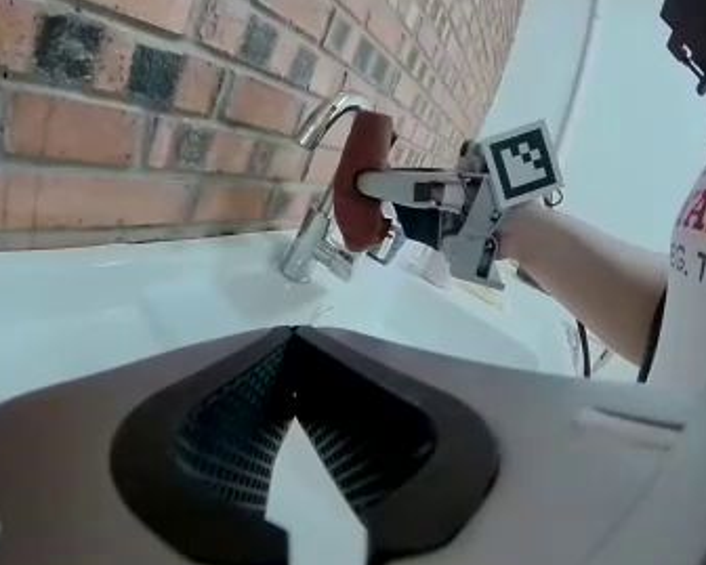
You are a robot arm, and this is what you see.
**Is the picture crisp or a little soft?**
A little soft and hazy

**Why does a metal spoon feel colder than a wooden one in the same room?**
Metal conducts heat away from your hand faster than wood does.

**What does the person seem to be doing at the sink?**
Reaching toward the tap with a gripper

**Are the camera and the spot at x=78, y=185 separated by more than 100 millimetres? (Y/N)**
Y.

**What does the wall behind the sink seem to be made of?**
It seems to be made of reddish bricks, or a covering that looks like them.

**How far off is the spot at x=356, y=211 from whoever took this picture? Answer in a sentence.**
Relative to the camera, the spot at x=356, y=211 sits at a depth of 333 millimetres.

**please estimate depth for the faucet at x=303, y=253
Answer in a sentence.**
The camera sees the faucet at x=303, y=253 at a depth of 427 millimetres.

